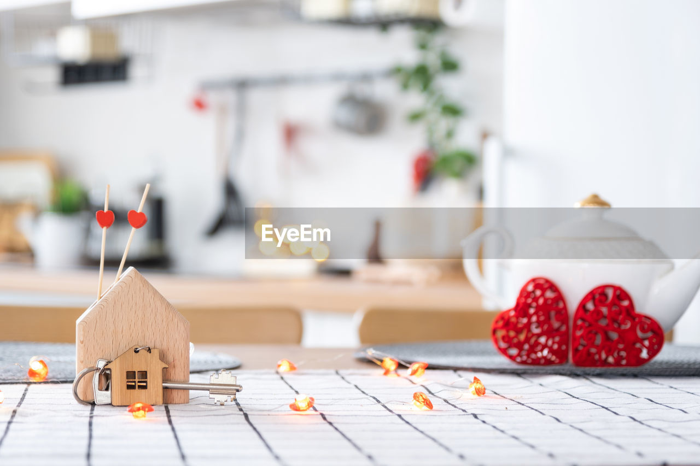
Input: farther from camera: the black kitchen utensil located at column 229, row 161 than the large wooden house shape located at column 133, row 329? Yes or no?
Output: Yes.
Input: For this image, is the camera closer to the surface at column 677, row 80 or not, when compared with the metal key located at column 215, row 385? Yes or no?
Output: No.
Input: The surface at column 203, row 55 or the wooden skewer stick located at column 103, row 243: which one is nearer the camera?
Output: The wooden skewer stick located at column 103, row 243.
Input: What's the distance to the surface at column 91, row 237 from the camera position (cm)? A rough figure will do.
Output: 241 cm.
